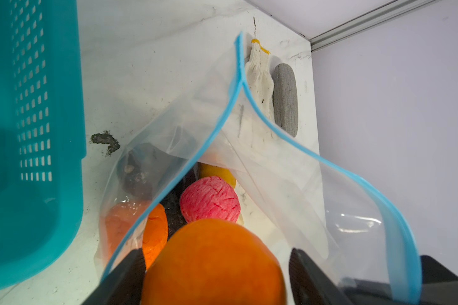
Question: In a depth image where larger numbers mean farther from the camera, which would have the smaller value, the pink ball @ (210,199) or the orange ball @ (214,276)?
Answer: the orange ball

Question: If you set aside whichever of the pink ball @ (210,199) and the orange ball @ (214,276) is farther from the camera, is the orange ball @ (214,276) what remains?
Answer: yes

